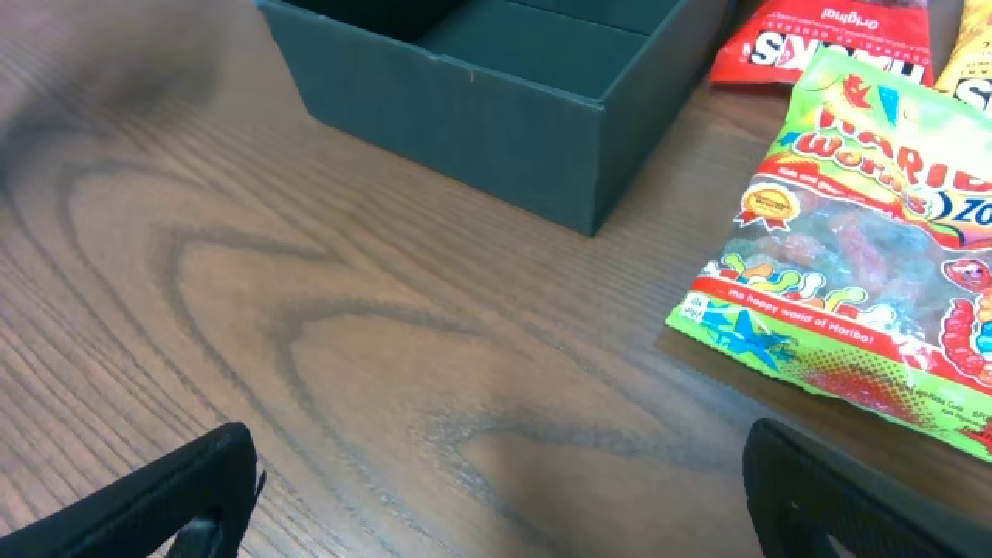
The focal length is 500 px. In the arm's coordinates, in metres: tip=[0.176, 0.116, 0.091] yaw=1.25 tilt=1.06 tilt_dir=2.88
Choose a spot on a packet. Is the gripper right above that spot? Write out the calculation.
Packet: pixel (839, 299)
Spot straight below the gripper: (519, 546)
Error right in the image: about 0.130 m
Error up in the image: about 0.083 m
Image right, in the arm's axes = (cos(yaw), sin(yaw)) = (cos(1.25), sin(1.25)) = (0.315, 0.949)
Image up, in the arm's axes = (-sin(yaw), cos(yaw)) = (-0.949, 0.315)
Move = error right * image right + error up * image up = 0.130 * (0.315, 0.949) + 0.083 * (-0.949, 0.315) = (-0.038, 0.150) m
Goal = tip + move = (0.176, 0.116) + (-0.038, 0.150) = (0.138, 0.266) m
Length of the move = sqrt((-0.038)^2 + 0.150^2) = 0.155 m
Lined up (within 0.02 m)? 0.155 >= 0.02, so no
